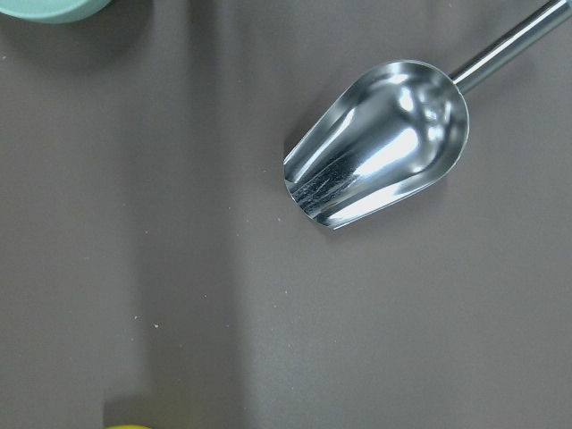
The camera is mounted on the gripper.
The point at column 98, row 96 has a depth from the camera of 34.9 cm.
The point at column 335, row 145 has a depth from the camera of 32.7 cm.
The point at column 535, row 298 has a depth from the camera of 35.5 cm.
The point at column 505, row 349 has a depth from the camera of 35.9 cm.
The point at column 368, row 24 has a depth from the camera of 34.0 cm.
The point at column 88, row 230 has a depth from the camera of 35.8 cm.
